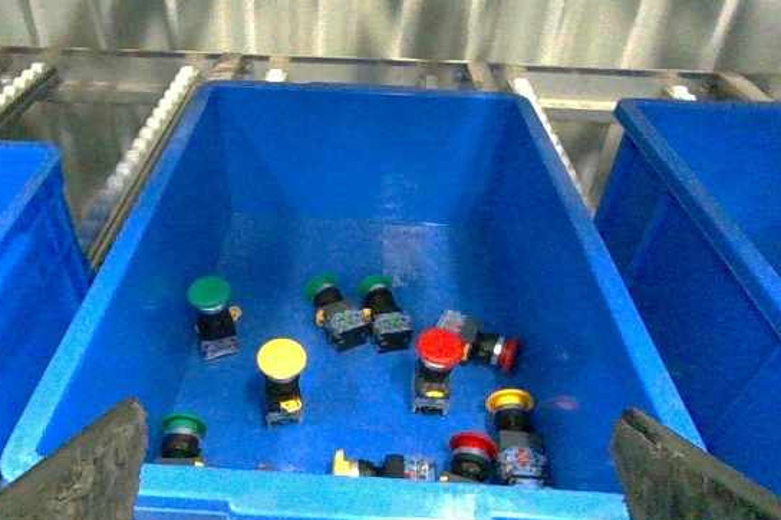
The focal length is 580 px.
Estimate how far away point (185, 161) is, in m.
0.52
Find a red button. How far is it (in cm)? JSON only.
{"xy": [438, 349], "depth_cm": 47.5}
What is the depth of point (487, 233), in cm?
67.8
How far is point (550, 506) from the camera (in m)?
0.27
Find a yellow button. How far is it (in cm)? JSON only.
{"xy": [282, 359], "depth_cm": 46.9}
